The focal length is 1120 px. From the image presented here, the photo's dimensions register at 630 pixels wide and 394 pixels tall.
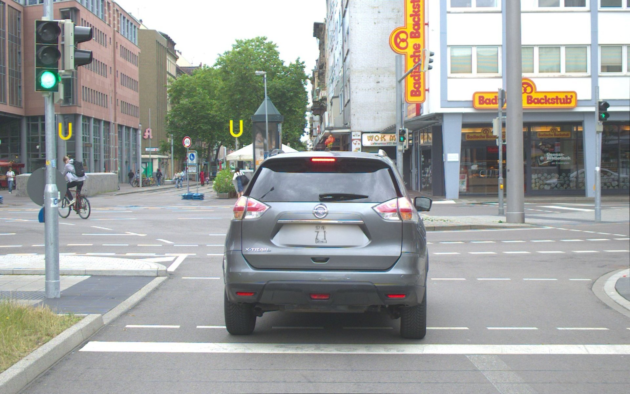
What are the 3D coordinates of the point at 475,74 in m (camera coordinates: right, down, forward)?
(7.05, -5.12, 48.80)

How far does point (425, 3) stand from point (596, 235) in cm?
2714

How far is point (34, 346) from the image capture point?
8785 millimetres

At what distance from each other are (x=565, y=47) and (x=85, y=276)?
36888mm

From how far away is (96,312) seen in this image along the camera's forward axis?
463 inches

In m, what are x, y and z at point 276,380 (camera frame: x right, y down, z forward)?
(-0.27, 1.36, 8.19)

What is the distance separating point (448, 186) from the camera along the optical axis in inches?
2099

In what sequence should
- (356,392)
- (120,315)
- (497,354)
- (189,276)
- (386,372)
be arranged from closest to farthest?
(356,392) < (386,372) < (497,354) < (120,315) < (189,276)

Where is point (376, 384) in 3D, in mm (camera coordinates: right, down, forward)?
(461, 1369, 8100)

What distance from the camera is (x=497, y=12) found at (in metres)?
48.7

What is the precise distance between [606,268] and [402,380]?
34.4 feet

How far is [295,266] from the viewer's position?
915cm

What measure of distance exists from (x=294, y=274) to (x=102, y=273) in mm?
7120

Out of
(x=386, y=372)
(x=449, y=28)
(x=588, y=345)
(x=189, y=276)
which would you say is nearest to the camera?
(x=386, y=372)

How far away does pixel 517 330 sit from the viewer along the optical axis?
10.9 meters

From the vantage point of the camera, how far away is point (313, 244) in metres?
9.15

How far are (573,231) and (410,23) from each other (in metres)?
37.4

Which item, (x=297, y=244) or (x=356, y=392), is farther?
(x=297, y=244)

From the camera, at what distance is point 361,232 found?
918cm

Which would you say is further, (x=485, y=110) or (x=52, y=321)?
(x=485, y=110)

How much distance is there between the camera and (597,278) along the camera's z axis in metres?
16.4

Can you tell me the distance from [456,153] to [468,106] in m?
2.08

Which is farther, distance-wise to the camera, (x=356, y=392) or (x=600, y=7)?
(x=600, y=7)
